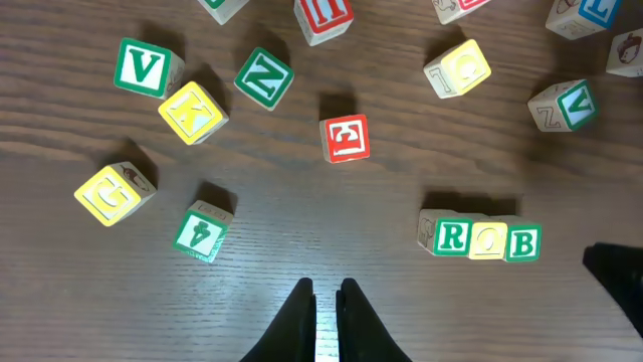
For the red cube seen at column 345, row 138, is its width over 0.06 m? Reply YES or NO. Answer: NO
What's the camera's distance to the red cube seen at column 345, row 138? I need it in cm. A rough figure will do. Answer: 23
